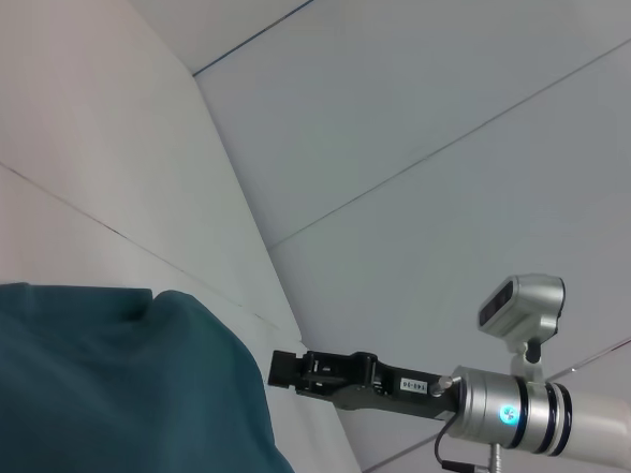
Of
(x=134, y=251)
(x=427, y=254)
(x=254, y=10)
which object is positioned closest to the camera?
(x=134, y=251)

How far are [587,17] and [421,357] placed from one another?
0.590m

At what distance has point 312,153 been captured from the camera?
112.9cm

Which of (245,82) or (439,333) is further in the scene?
(245,82)

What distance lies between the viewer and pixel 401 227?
103.1 cm

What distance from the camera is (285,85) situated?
118.8cm

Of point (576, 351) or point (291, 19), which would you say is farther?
point (291, 19)

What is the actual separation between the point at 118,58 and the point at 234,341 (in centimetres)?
53.1

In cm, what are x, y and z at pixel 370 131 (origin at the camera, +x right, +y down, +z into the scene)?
(9.3, -17.7, 110.3)

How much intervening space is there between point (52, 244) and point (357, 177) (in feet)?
2.229

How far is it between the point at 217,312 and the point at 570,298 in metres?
0.504

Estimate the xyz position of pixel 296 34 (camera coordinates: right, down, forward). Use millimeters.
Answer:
(-34, -369, 1209)

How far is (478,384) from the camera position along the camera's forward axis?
56.3cm

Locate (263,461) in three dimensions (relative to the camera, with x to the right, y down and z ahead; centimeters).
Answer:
(-3.6, 15.4, 44.6)

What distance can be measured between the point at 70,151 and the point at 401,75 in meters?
0.677

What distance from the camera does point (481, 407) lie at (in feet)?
1.809

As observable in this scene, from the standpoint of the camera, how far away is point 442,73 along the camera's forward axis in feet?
3.570

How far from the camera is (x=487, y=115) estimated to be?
1.041 meters

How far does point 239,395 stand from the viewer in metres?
0.465

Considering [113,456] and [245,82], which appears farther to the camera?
[245,82]

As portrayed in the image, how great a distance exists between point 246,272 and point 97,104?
299 millimetres

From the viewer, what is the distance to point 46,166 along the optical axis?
51.9 centimetres

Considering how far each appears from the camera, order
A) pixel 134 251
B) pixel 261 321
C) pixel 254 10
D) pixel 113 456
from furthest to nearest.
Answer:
pixel 254 10, pixel 261 321, pixel 134 251, pixel 113 456
